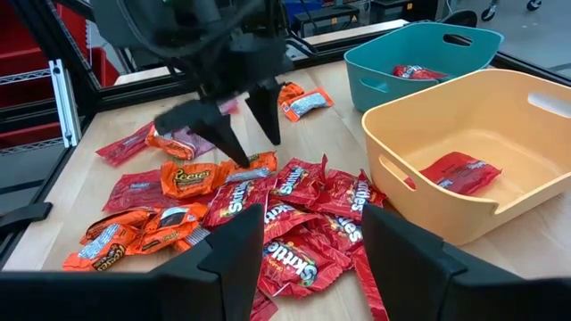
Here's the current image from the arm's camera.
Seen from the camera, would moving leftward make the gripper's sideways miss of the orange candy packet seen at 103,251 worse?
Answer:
no
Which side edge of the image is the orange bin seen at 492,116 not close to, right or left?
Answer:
left
